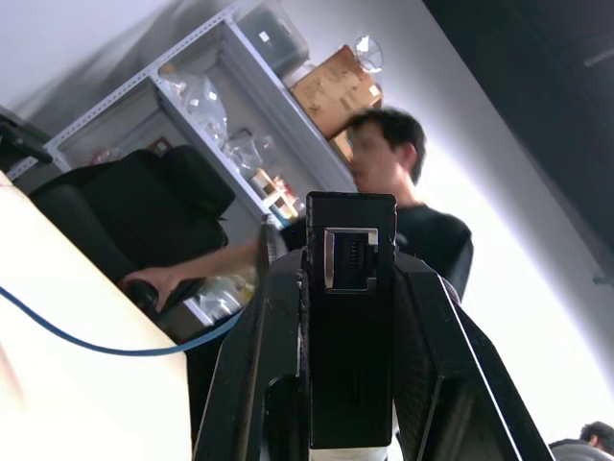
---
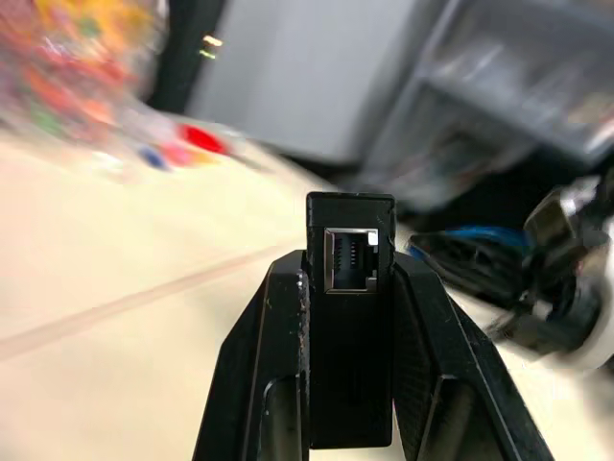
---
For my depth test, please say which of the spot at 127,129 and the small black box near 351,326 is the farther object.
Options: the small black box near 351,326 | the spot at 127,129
the spot at 127,129
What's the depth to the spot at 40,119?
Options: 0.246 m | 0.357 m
0.357 m
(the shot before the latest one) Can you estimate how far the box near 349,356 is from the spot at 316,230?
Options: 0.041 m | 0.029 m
0.029 m
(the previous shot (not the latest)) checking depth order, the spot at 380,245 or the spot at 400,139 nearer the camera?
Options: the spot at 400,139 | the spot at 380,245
the spot at 380,245
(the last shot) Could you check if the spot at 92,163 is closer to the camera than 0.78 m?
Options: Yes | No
Yes
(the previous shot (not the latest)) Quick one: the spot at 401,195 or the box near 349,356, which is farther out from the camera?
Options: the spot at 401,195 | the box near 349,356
the spot at 401,195
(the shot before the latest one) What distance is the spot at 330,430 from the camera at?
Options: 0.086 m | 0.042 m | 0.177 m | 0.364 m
0.086 m
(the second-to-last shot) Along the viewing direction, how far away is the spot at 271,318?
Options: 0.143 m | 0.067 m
0.067 m
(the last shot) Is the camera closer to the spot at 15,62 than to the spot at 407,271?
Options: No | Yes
No
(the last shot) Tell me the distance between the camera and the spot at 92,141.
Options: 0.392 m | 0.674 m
0.392 m
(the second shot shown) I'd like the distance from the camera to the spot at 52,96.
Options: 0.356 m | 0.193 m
0.356 m
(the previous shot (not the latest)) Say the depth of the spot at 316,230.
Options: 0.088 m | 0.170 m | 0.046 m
0.088 m
